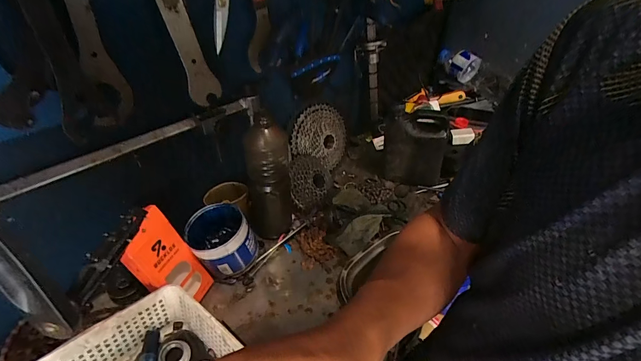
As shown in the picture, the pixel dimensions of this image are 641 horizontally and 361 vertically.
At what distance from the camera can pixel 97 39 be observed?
411 mm

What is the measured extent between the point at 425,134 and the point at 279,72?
324 millimetres

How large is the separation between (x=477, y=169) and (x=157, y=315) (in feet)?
1.61

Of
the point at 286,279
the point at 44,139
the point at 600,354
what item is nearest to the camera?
the point at 600,354

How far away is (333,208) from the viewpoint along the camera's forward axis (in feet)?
2.13

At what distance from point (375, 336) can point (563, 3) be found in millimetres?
1041

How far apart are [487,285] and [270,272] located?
0.41 m

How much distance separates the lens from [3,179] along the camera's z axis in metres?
0.39

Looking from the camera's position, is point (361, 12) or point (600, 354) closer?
point (600, 354)

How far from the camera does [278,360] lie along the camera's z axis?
17.8 cm

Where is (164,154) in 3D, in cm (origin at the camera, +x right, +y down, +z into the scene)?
(-24.8, -4.1, 52.3)

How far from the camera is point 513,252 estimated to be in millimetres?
237

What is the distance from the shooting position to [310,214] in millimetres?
722

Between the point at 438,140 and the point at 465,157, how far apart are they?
0.372 feet

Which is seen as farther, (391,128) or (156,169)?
(391,128)

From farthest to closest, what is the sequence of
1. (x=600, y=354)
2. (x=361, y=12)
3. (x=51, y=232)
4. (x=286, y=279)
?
(x=361, y=12)
(x=286, y=279)
(x=51, y=232)
(x=600, y=354)

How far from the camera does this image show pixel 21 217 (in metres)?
0.43

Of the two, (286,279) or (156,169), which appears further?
(286,279)

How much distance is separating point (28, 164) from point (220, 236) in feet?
0.99

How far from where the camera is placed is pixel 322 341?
19.9cm

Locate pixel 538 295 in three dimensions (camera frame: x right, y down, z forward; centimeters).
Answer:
(14.2, 7.5, 21.5)

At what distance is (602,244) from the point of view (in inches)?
6.96

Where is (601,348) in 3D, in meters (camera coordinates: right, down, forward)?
(0.146, 0.088, 0.172)
